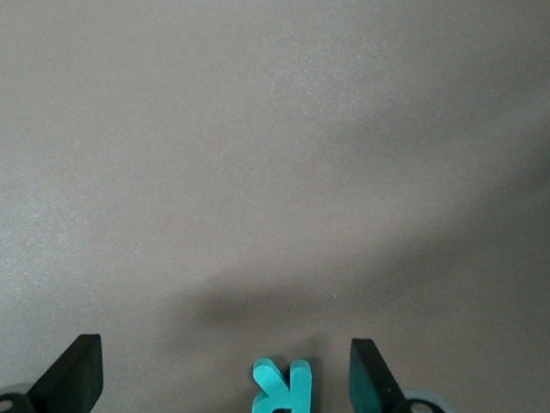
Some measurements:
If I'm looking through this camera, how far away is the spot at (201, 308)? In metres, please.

It's roughly 0.187 m from the lens.

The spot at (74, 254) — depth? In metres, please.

Estimated at 0.183 m.

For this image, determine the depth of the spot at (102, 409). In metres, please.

Its depth is about 0.186 m.

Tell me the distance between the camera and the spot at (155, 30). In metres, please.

About 0.182 m from the camera.

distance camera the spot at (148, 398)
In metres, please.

It's roughly 0.187 m from the lens.

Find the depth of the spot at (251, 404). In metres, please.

That's 0.190 m.

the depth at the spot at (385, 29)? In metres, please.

Somewhere near 0.188 m.

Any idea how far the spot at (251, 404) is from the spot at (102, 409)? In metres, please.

Somewhere around 0.066 m.

